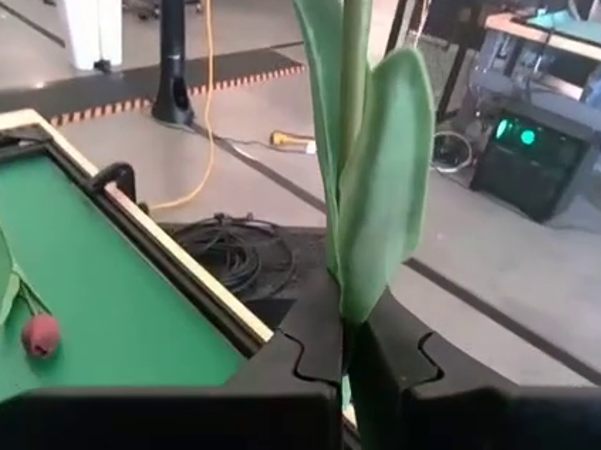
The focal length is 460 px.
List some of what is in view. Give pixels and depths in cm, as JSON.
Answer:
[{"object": "red flower", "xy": [353, 144], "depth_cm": 8.9}, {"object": "leaf", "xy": [382, 225], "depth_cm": 8.8}]

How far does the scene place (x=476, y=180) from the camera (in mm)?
2666

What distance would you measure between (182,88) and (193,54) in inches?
44.11

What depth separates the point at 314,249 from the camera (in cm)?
107.1

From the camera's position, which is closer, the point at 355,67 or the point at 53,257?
the point at 355,67

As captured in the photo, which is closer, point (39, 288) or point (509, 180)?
point (39, 288)

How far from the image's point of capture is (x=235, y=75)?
3500 millimetres

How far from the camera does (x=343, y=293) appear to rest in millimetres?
88

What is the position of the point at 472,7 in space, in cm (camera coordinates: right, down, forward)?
(105.0, -132.9, 276.7)

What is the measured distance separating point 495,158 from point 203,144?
1636 mm

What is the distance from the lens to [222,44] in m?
4.012

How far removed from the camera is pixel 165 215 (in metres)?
2.046

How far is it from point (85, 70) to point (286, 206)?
6.353 ft

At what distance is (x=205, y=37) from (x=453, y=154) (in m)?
2.476

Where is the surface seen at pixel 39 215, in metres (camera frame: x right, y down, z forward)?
(-0.349, -0.013, 0.610)

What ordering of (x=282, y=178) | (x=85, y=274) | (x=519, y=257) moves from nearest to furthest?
1. (x=85, y=274)
2. (x=519, y=257)
3. (x=282, y=178)

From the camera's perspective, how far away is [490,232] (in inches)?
92.20

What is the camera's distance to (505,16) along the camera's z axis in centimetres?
254.0
